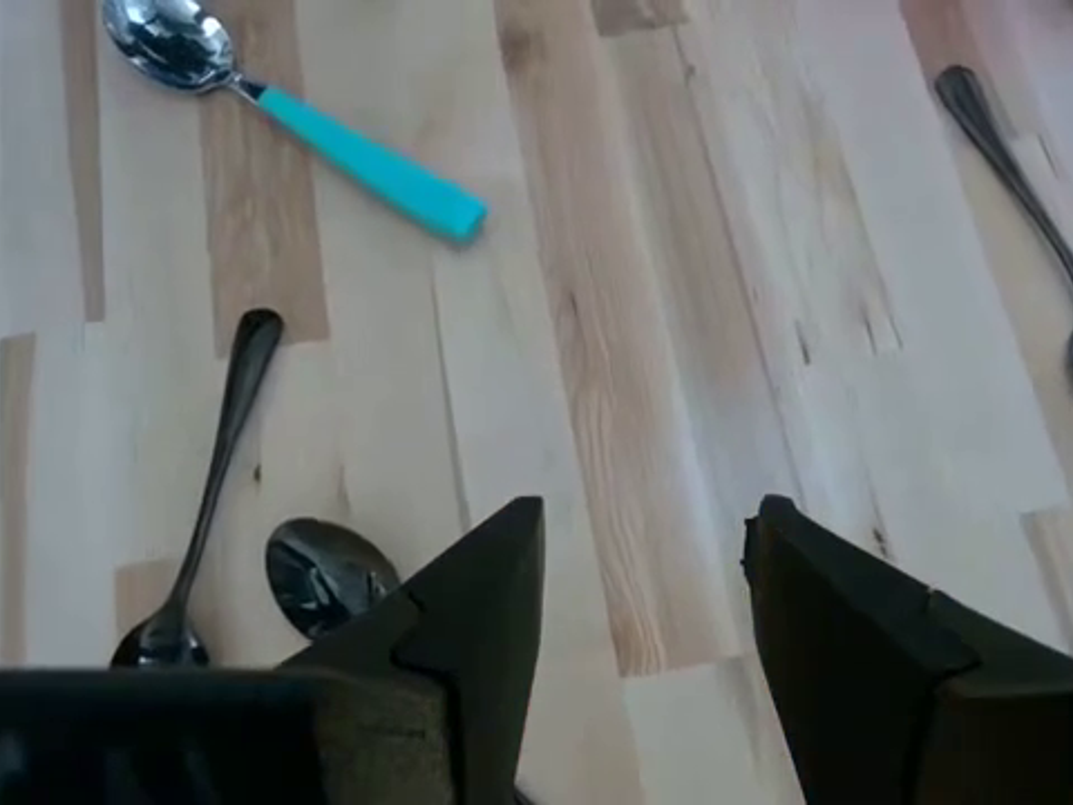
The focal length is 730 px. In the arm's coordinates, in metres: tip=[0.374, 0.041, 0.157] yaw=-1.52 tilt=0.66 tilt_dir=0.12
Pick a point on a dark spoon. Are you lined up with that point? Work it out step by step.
Dark spoon: at (162, 640)
Going straight down, the gripper lands at: (631, 590)
Error right in the picture ≈ -0.164 m
Error up in the picture ≈ -0.019 m
Picture right, in the arm's axes = (cos(yaw), sin(yaw)) = (cos(-1.52), sin(-1.52)) = (0.051, -0.999)
Picture up, in the arm's axes = (-sin(yaw), cos(yaw)) = (0.999, 0.051)
Move = error right * picture right + error up * picture up = -0.164 * (0.051, -0.999) + (-0.019) * (0.999, 0.051) = (-0.027, 0.163) m
New position = tip + move = (0.374, 0.041) + (-0.027, 0.163) = (0.347, 0.204) m
Length of the move = sqrt((-0.027)^2 + 0.163^2) = 0.165 m
Lined up (within 0.02 m)? 0.165 >= 0.02, so no
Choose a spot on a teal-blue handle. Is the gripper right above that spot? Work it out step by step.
Teal-blue handle: at (430, 200)
Going straight down, the gripper lands at: (631, 590)
Error right in the picture ≈ -0.077 m
Error up in the picture ≈ 0.147 m
Picture right, in the arm's axes = (cos(yaw), sin(yaw)) = (cos(-1.52), sin(-1.52)) = (0.051, -0.999)
Picture up, in the arm's axes = (-sin(yaw), cos(yaw)) = (0.999, 0.051)
Move = error right * picture right + error up * picture up = -0.077 * (0.051, -0.999) + 0.147 * (0.999, 0.051) = (0.143, 0.084) m
New position = tip + move = (0.374, 0.041) + (0.143, 0.084) = (0.517, 0.125) m
Length of the move = sqrt(0.143^2 + 0.084^2) = 0.166 m
Lined up (within 0.02 m)? 0.166 >= 0.02, so no
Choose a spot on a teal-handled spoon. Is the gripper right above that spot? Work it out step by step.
Teal-handled spoon: at (173, 41)
Going straight down, the gripper lands at: (631, 590)
Error right in the picture ≈ -0.190 m
Error up in the picture ≈ 0.223 m
Picture right, in the arm's axes = (cos(yaw), sin(yaw)) = (cos(-1.52), sin(-1.52)) = (0.051, -0.999)
Picture up, in the arm's axes = (-sin(yaw), cos(yaw)) = (0.999, 0.051)
Move = error right * picture right + error up * picture up = -0.190 * (0.051, -0.999) + 0.223 * (0.999, 0.051) = (0.213, 0.201) m
New position = tip + move = (0.374, 0.041) + (0.213, 0.201) = (0.587, 0.242) m
Length of the move = sqrt(0.213^2 + 0.201^2) = 0.293 m
Lined up (within 0.02 m)? 0.293 >= 0.02, so no
